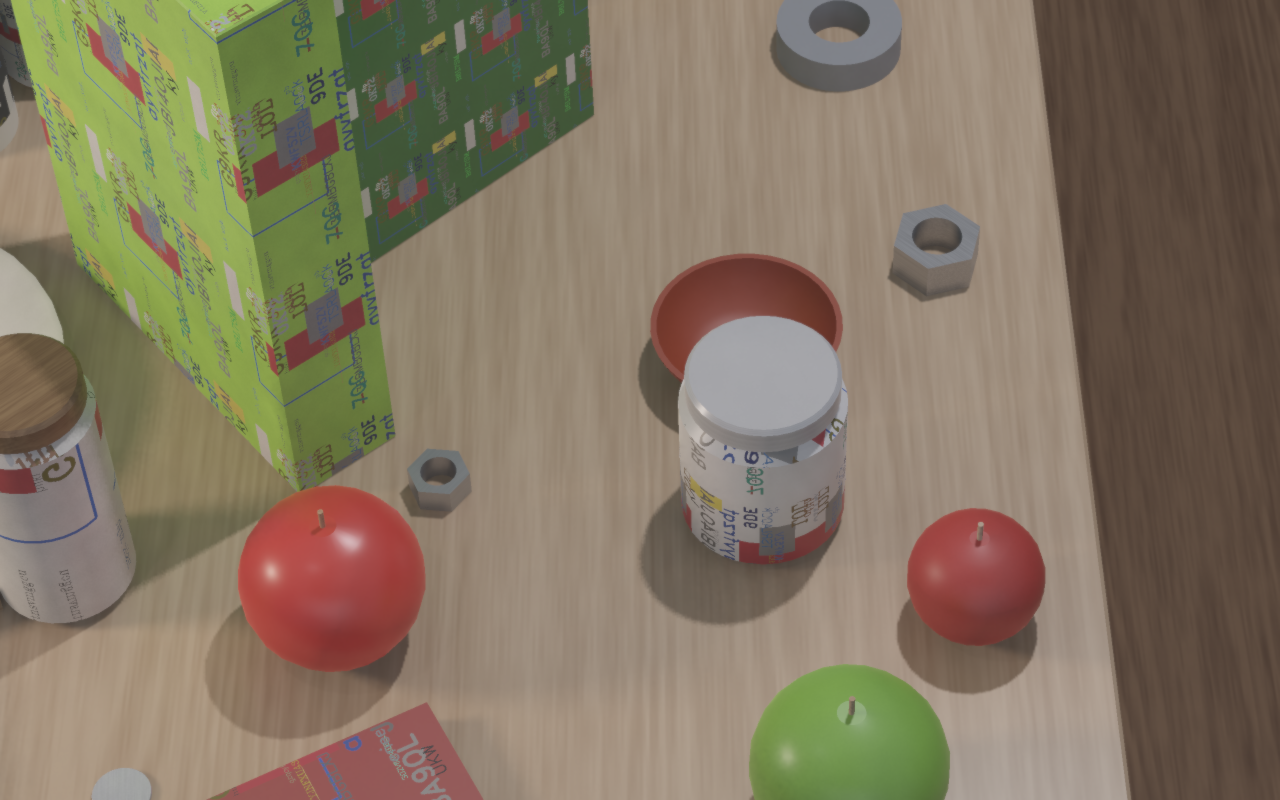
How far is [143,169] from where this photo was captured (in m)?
1.364

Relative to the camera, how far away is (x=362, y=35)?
141.5 centimetres

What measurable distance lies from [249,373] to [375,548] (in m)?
0.124

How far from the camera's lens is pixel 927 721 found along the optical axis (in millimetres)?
1262

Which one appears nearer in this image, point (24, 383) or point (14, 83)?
point (24, 383)

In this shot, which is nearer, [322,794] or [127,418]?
[322,794]

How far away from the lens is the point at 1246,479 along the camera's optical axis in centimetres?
253.0

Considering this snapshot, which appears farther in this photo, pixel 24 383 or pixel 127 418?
pixel 127 418

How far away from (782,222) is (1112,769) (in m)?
0.352

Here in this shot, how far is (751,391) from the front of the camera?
1337mm

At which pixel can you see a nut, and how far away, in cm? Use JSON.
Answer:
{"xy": [436, 467], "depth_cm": 143.1}

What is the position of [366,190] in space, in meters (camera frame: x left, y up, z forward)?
(0.133, 0.102, 1.485)

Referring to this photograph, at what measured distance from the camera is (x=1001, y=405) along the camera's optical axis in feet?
4.767

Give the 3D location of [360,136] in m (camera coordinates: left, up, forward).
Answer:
(0.133, 0.125, 1.458)

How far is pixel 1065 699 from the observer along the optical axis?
1.345 metres

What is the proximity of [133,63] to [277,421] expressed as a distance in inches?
7.41

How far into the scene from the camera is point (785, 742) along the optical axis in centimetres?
125.3

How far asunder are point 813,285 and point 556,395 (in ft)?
0.441
